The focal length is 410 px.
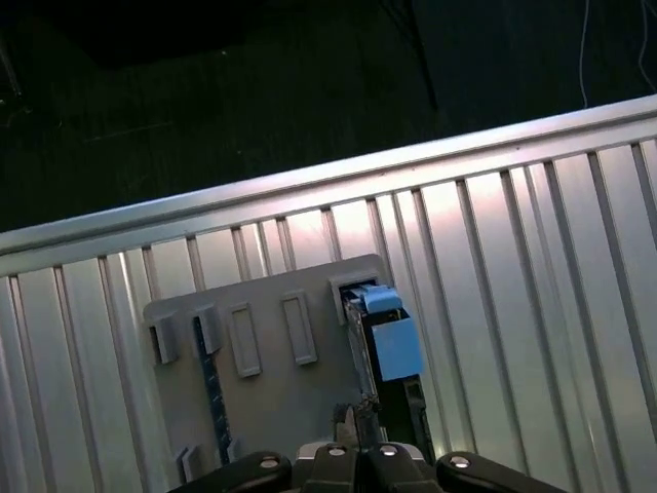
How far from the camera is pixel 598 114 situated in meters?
0.353

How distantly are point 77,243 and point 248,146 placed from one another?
0.864 m

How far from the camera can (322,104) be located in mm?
1169

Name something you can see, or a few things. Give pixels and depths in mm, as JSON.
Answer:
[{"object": "disk", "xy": [389, 348], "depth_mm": 190}, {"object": "holder", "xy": [269, 383], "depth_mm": 336}, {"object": "thin dark-blue strip", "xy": [210, 390], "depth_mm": 317}, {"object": "slatted metal table", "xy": [513, 258], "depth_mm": 350}]

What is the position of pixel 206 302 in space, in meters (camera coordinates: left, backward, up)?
(0.100, -0.339, -0.042)

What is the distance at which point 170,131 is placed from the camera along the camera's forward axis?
1160 millimetres

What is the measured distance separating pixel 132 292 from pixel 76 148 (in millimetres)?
1037

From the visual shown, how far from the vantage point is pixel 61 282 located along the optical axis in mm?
349

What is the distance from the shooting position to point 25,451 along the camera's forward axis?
0.341 metres

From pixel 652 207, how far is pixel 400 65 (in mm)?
973

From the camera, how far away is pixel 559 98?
1195mm

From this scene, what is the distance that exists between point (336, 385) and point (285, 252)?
0.120 m

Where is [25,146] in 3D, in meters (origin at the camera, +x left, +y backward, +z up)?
(0.871, -1.160, 0.305)

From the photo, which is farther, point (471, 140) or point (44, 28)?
point (44, 28)

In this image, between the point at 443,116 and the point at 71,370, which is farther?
the point at 443,116

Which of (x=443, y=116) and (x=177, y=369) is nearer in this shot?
(x=177, y=369)

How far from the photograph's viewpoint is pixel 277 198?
1.156 ft

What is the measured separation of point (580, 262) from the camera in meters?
0.349
